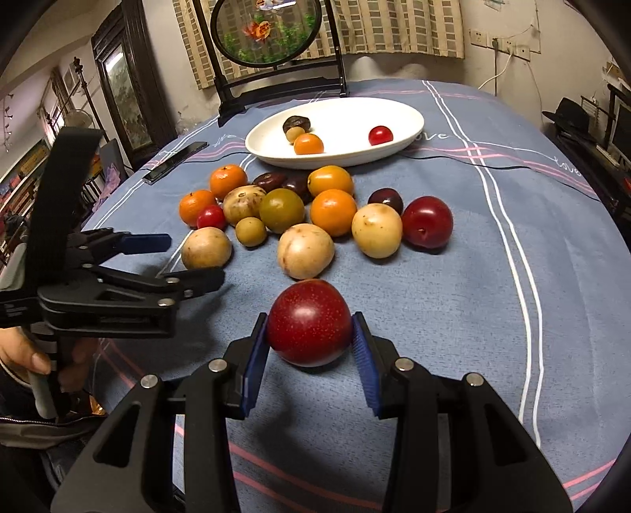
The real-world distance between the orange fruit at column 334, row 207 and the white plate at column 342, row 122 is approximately 26 cm.
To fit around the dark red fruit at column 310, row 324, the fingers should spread 4 cm.
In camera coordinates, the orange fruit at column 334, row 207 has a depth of 17 cm.
